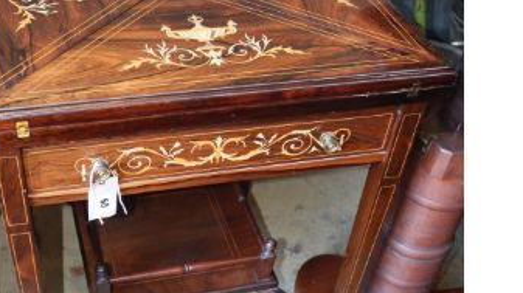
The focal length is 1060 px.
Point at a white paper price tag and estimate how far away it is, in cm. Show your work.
Location: (104, 199)
Edge pixels: (95, 219), (114, 175)
Apparent span = sqrt((114 - 95)**2 + (219 - 175)**2) = 48 px
Physical span ~ 5.4 cm
Distance from the camera = focal length * physical span / apparent span = 1060 * 5.4 / 48 = 119.2 cm
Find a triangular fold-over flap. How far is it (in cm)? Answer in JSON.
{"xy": [194, 53], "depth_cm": 122.1}
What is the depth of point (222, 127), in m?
1.21
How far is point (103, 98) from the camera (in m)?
1.15
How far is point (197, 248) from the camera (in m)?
1.59
